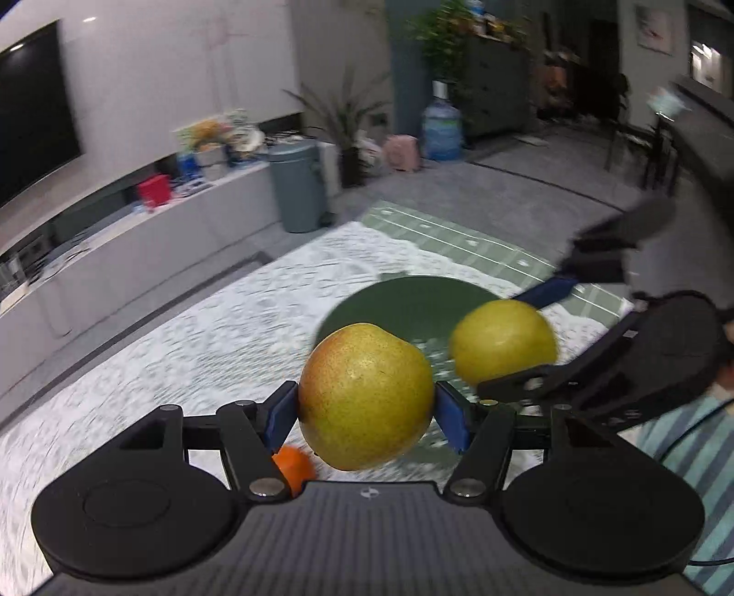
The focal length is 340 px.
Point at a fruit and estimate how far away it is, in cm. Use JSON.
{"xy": [365, 392], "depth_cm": 11.7}
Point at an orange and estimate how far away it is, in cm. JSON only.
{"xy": [297, 466], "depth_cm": 24.9}
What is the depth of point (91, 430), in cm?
30.9
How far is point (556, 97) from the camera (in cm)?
357.7
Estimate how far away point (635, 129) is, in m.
1.82
